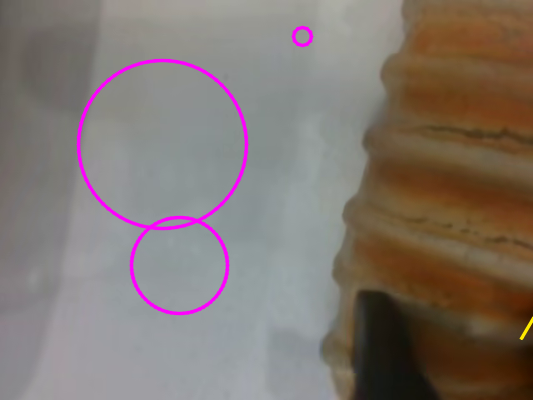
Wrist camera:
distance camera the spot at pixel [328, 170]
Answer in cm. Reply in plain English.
Somewhere near 15.5 centimeters.

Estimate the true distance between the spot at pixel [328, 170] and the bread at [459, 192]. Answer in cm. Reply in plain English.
Close to 4.8 centimeters.

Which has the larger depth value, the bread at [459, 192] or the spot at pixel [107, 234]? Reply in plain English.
I think the spot at pixel [107, 234].

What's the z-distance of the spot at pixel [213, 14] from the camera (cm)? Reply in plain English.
Roughly 16.0 centimeters.

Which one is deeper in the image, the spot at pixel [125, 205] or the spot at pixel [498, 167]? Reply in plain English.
the spot at pixel [125, 205]

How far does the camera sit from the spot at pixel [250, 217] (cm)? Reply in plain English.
That's 16.1 centimeters.

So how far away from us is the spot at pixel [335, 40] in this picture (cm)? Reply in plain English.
Estimated at 15.3 centimeters.

